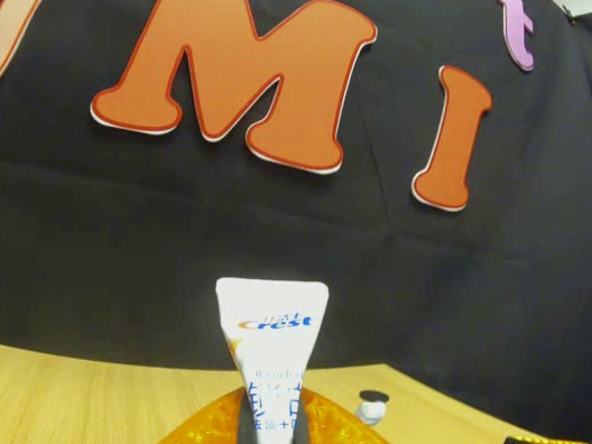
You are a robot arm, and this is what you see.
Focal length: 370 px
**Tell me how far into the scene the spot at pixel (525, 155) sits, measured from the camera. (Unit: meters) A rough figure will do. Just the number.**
0.75

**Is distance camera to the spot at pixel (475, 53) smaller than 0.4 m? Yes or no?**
no

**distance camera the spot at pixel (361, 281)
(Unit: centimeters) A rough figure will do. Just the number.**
59

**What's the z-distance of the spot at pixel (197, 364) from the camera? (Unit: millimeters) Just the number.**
490

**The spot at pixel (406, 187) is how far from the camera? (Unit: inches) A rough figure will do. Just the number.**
24

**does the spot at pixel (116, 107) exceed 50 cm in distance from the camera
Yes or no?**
no

